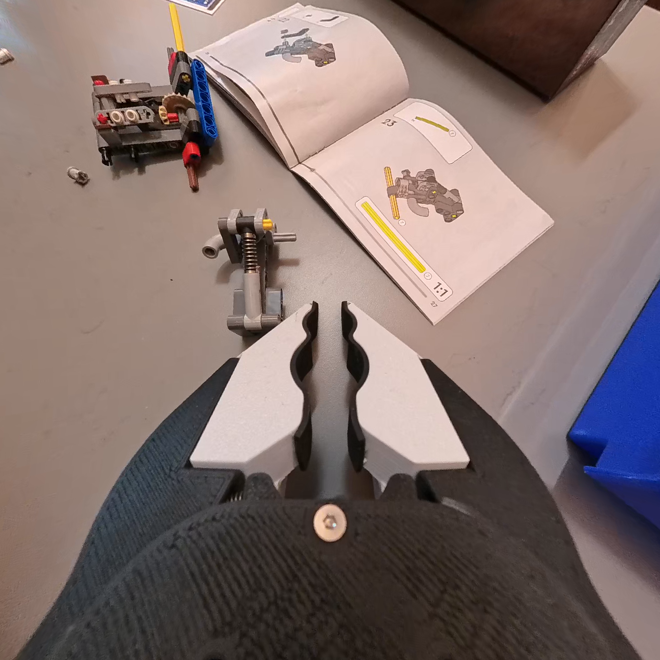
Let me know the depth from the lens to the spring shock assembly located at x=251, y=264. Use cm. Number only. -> 12.8
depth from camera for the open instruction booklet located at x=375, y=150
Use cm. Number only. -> 17.6
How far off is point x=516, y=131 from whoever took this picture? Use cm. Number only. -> 19.0
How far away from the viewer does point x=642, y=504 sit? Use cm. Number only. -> 9.8
